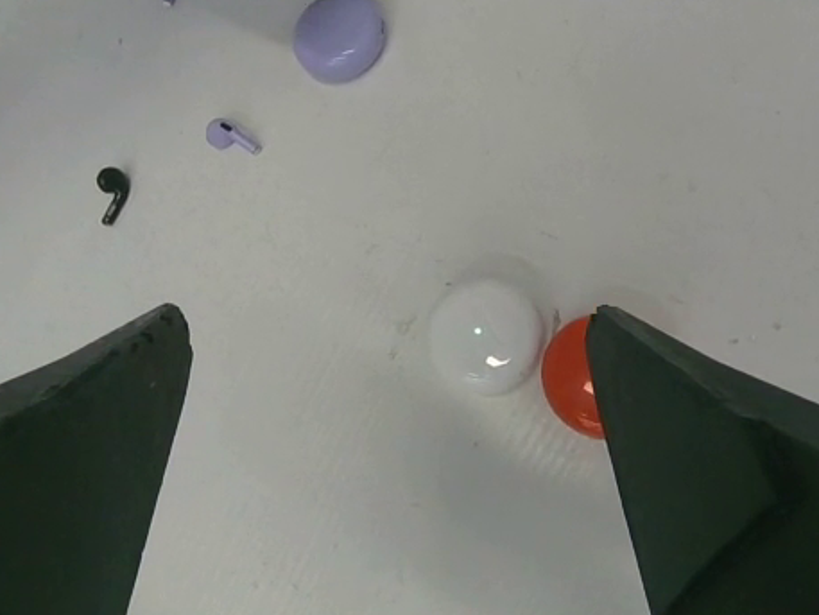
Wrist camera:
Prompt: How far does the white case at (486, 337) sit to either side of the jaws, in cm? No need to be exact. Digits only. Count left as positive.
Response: -4

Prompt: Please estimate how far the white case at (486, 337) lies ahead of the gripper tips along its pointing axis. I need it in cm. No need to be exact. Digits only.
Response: 7

